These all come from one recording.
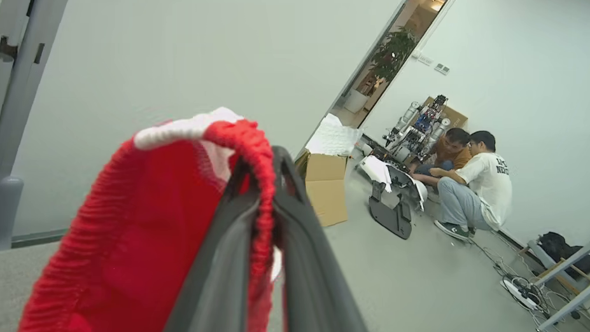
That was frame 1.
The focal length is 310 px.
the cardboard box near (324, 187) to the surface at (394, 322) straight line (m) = 0.57
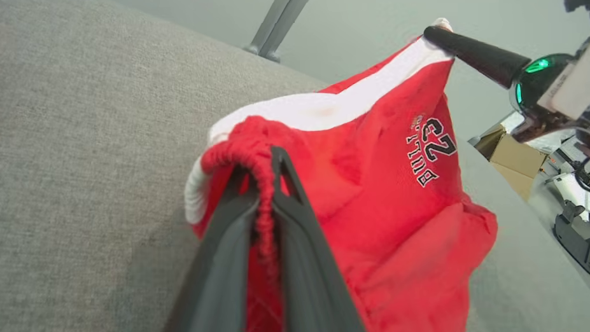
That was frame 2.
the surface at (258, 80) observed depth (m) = 0.30
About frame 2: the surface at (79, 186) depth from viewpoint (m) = 0.14
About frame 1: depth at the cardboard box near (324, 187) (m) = 1.44
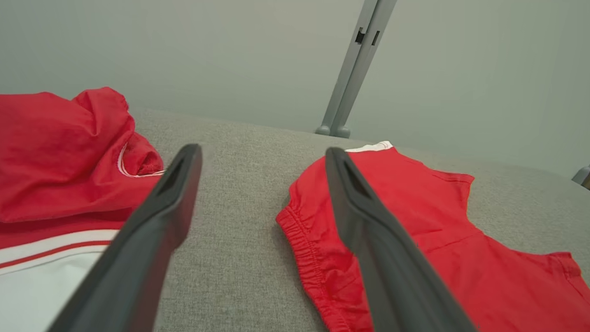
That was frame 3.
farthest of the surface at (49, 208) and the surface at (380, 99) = surface at (380, 99)
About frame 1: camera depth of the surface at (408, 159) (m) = 2.83
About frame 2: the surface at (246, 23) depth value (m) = 0.61
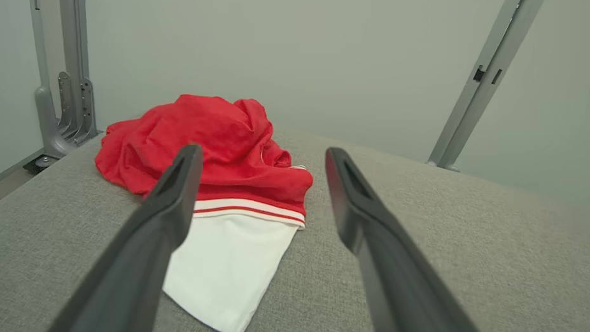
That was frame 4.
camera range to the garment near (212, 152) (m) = 0.30
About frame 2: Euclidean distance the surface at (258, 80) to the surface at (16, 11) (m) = 0.20
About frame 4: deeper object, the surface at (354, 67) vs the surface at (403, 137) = surface at (403, 137)
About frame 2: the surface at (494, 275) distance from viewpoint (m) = 0.33
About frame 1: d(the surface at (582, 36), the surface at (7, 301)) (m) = 4.02
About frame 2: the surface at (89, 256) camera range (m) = 0.13
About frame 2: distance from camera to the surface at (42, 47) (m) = 0.17
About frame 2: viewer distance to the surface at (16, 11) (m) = 0.17
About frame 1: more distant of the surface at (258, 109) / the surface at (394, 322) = surface at (394, 322)
